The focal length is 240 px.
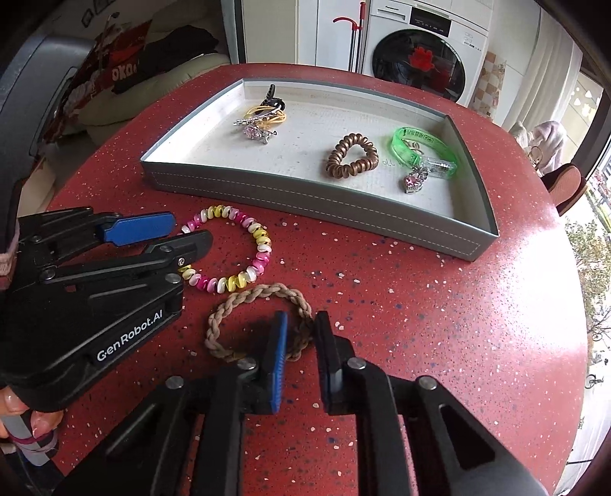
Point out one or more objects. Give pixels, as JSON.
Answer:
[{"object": "braided tan bracelet", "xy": [244, 296]}]

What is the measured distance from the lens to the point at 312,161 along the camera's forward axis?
0.195m

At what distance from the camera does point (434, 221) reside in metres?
0.129

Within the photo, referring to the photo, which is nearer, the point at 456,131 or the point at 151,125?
the point at 456,131

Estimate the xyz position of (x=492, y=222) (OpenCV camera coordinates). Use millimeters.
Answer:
(142, -28, 127)

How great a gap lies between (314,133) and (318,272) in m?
0.158

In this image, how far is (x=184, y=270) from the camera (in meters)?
0.141

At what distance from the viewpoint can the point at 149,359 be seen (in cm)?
11.5

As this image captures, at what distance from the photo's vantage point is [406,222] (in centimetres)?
13.9

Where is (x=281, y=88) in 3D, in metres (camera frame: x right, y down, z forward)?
(-0.024, -0.234, 0.256)

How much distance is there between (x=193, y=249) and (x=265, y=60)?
1136 millimetres

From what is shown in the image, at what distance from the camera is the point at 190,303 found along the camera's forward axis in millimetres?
134

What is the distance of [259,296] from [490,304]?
16.9cm

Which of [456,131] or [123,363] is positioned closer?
[123,363]

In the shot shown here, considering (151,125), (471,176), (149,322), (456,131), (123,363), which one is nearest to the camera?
(149,322)

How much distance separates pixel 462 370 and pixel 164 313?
0.551 feet

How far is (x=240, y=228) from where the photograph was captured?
0.162 meters

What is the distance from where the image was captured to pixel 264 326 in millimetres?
128
